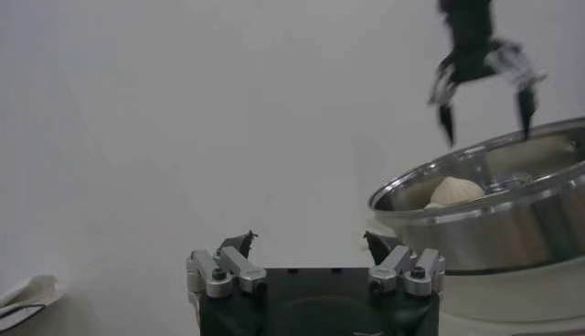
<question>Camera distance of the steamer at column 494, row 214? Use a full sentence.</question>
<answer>The distance from the camera to the steamer at column 494, row 214 is 265 mm.</answer>
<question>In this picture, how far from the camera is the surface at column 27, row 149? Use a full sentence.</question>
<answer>The z-distance from the camera to the surface at column 27, row 149 is 601 mm.</answer>
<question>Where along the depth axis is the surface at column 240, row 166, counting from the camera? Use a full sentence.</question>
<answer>The photo places the surface at column 240, row 166 at a depth of 648 mm.</answer>
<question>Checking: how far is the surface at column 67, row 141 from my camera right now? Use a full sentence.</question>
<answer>The surface at column 67, row 141 sits 608 mm from the camera.</answer>
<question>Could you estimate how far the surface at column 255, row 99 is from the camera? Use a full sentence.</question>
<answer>The surface at column 255, row 99 has a depth from the camera of 644 mm.</answer>
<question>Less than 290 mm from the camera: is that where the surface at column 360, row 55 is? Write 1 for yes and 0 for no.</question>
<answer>0</answer>
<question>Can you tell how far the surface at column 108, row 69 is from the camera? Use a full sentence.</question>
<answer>The estimated depth of the surface at column 108, row 69 from the camera is 608 mm.</answer>
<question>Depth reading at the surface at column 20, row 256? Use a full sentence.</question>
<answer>The camera is separated from the surface at column 20, row 256 by 612 mm.</answer>
